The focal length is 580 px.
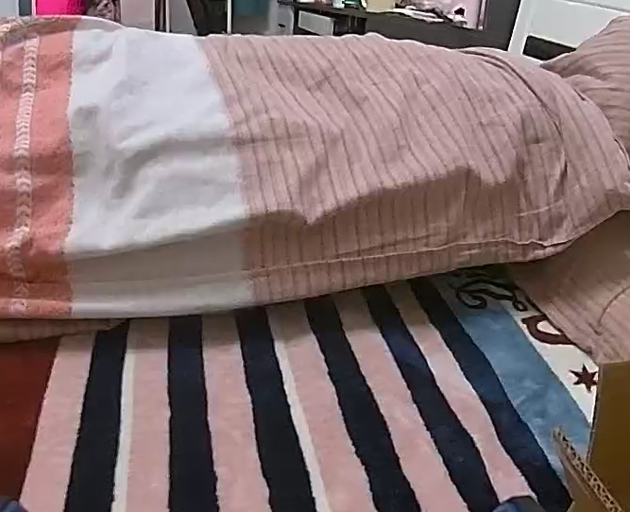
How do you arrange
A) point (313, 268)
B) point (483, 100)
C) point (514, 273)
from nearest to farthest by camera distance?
point (313, 268), point (483, 100), point (514, 273)

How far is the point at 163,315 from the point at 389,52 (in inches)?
15.45

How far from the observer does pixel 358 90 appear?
609 mm

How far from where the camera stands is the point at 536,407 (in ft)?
1.584

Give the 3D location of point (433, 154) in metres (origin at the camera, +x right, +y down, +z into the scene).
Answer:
(0.117, -0.102, 0.561)

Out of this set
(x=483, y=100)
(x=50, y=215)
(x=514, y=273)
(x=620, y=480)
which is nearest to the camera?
(x=620, y=480)

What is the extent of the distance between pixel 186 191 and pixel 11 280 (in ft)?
0.586

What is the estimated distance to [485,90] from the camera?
60.1 centimetres

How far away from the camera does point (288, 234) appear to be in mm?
532

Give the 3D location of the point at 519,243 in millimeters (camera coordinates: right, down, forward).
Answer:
(217, -18, 589)

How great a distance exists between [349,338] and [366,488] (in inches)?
7.74

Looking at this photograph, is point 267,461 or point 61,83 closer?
point 267,461

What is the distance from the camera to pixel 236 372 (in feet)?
1.613

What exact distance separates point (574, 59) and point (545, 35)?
2.523 ft

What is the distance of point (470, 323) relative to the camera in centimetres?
60.4

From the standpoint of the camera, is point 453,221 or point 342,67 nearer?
point 453,221

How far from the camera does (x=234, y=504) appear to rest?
1.157ft

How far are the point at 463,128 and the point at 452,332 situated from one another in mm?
211

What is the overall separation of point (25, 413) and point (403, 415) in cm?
30.7

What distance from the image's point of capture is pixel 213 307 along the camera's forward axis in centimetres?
51.8

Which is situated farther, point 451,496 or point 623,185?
point 623,185

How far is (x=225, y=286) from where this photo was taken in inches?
20.64

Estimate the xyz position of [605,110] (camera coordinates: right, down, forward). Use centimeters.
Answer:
(33.0, -17.2, 58.6)
